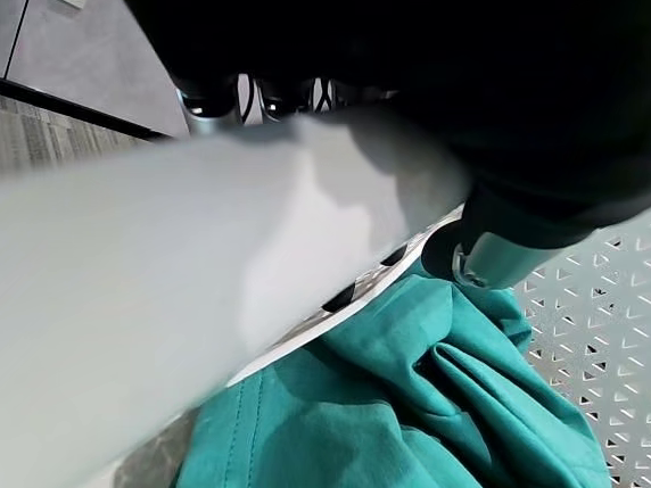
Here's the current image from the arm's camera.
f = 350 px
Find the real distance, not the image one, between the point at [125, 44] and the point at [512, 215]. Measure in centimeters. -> 122.3
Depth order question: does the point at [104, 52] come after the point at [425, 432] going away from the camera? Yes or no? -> Yes
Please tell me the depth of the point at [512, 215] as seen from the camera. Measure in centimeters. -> 7.6
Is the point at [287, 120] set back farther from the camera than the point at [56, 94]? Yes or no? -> No
